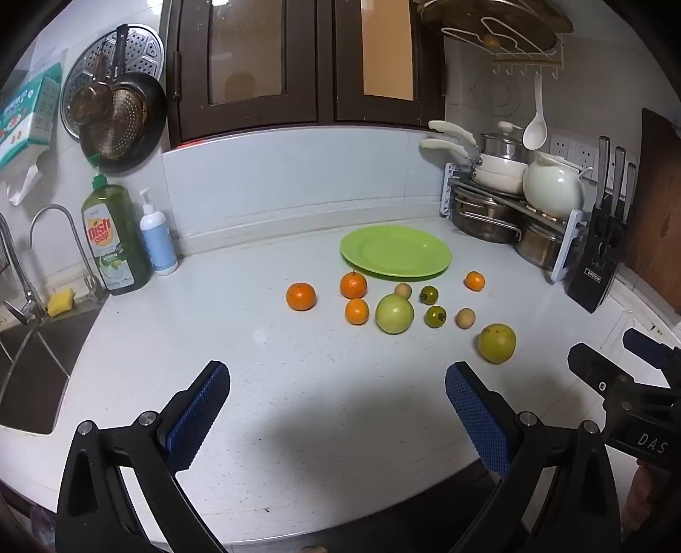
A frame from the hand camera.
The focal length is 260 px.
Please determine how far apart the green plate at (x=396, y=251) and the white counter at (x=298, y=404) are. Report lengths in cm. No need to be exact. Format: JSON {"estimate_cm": 37}
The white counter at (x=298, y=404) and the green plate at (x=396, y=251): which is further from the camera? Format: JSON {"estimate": "green plate"}
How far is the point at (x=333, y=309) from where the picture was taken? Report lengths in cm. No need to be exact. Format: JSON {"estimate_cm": 37}
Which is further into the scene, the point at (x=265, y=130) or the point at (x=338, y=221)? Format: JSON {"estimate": "point at (x=338, y=221)"}
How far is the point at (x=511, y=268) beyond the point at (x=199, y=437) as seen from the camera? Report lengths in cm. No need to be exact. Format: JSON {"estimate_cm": 40}
